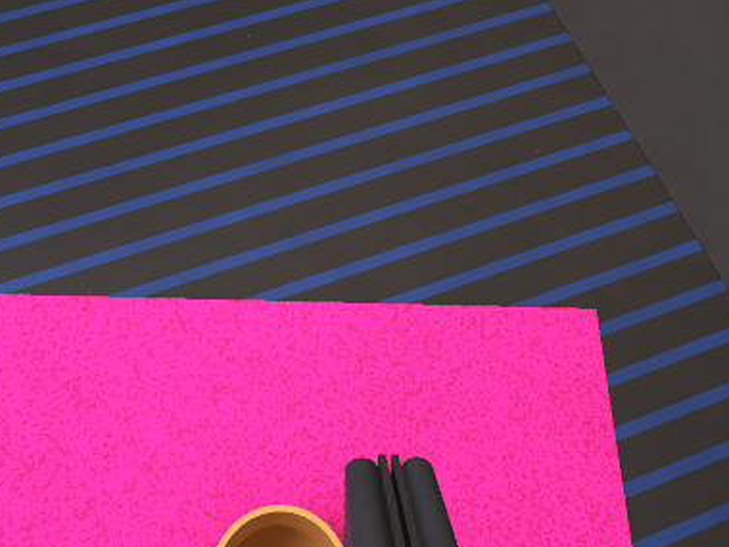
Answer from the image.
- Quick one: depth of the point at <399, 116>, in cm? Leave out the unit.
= 57.8
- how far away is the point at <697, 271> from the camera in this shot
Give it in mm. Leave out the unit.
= 557
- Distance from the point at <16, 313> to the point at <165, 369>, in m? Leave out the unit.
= 0.103
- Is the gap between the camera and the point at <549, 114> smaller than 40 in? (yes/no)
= Yes.
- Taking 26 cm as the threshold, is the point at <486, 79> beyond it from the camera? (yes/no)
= Yes.
